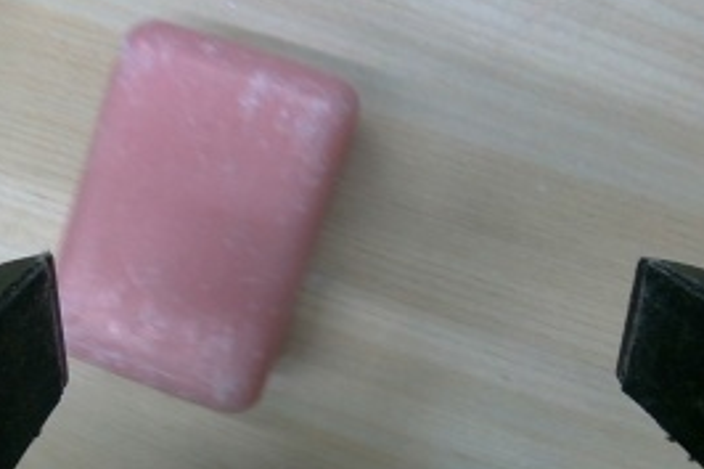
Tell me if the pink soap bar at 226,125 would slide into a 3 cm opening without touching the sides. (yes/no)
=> no
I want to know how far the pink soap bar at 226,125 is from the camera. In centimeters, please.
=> Approximately 11.9 cm.
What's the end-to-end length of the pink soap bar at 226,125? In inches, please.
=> 2.9 in or so.
